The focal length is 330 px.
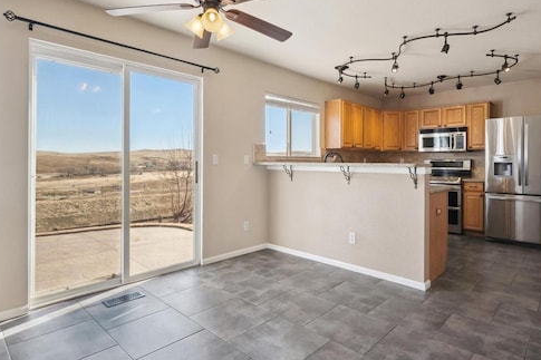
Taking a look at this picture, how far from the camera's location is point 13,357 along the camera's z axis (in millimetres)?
2200

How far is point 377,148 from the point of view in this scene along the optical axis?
6.45 meters

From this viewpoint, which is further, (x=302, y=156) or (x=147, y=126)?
(x=302, y=156)

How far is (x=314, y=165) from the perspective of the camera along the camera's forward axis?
400cm

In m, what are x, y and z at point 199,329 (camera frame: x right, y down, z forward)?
(-0.51, 1.08, 2.46)

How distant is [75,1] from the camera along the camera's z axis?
2856 mm

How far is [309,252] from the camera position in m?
4.12

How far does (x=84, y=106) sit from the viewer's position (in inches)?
122

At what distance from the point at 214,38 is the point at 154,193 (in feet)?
6.11

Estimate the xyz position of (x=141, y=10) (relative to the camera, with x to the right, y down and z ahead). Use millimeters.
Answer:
(-847, -1122, 2134)

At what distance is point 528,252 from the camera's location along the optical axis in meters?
4.31

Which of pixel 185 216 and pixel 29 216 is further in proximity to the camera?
pixel 185 216

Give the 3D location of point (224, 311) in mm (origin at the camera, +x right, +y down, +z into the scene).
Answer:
(-361, 1060, 2732)

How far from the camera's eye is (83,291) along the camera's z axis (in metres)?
3.14

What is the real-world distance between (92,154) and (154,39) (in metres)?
1.34

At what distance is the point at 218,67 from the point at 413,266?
10.3ft

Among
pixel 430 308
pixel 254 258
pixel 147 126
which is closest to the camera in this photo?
pixel 430 308

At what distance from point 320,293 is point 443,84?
14.9ft

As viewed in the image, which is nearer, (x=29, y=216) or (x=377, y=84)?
(x=29, y=216)

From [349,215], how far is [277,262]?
3.46 feet

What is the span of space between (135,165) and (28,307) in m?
1.44

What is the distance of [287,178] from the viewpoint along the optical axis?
4379 millimetres

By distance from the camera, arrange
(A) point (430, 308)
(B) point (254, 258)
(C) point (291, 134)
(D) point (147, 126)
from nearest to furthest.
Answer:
(A) point (430, 308)
(D) point (147, 126)
(B) point (254, 258)
(C) point (291, 134)
